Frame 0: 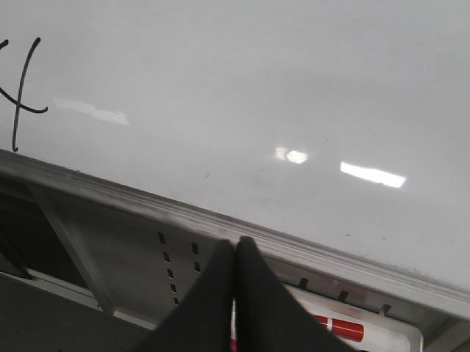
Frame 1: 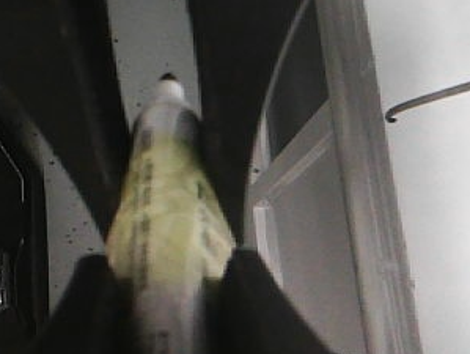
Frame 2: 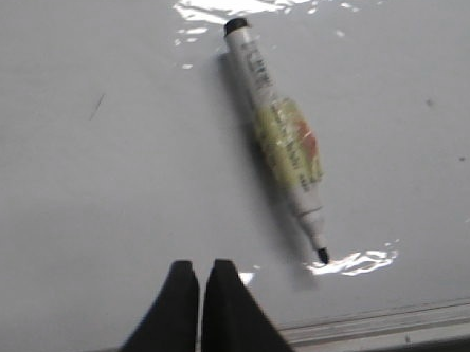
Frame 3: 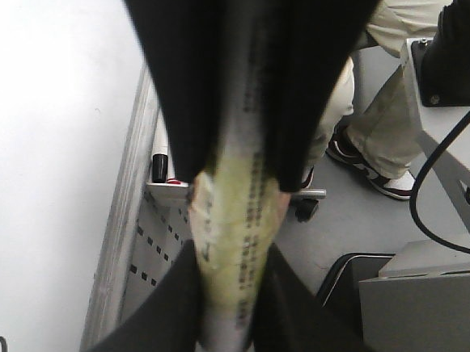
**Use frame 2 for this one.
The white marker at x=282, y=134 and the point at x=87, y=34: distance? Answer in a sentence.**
My estimate is 4.8 inches.

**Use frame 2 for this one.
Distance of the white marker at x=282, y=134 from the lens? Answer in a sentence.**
I'd estimate 10.1 inches.

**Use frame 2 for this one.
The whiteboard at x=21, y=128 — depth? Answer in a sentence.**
The camera is 10.6 inches from the whiteboard at x=21, y=128.

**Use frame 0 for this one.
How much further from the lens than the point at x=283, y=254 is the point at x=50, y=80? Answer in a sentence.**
Depth difference is 1.6 inches.

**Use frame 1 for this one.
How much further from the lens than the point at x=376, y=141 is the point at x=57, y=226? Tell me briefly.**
30.7 inches, approximately.

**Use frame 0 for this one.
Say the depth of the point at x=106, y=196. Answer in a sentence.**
I'd estimate 10.8 inches.

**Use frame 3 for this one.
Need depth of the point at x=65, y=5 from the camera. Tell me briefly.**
9.1 inches or so.

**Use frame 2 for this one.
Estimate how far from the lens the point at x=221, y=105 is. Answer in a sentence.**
I'd estimate 11.0 inches.

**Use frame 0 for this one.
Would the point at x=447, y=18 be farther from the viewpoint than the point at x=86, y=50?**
no

